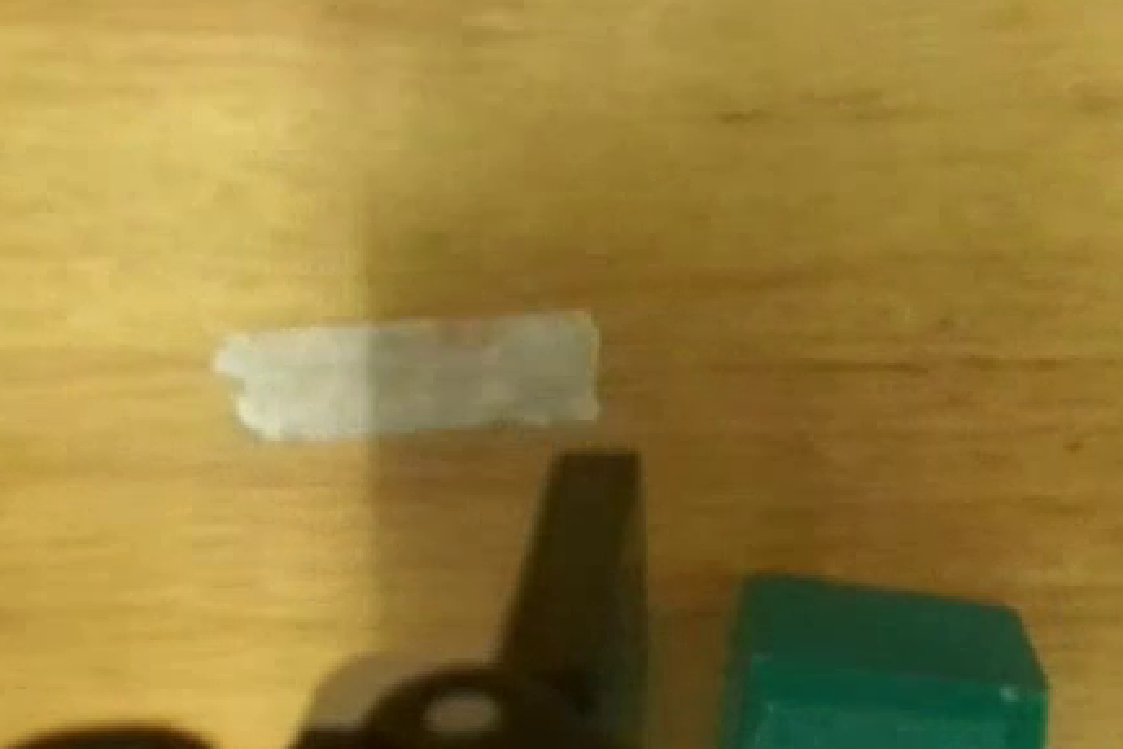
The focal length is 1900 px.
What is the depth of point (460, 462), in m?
0.213
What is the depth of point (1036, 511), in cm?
21.7
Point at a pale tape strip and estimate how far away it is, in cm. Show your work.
Pixel: (416, 379)
Endpoints: (227, 388), (598, 369)
Span in the image = sqrt((598 - 227)^2 + (388 - 369)^2) = 371 px
Physical span ≈ 4.1 cm
Distance from the camera = focal length * physical span / span in the image = 1900 * 4.1 / 371 = 21.0 cm
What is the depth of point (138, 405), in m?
0.209
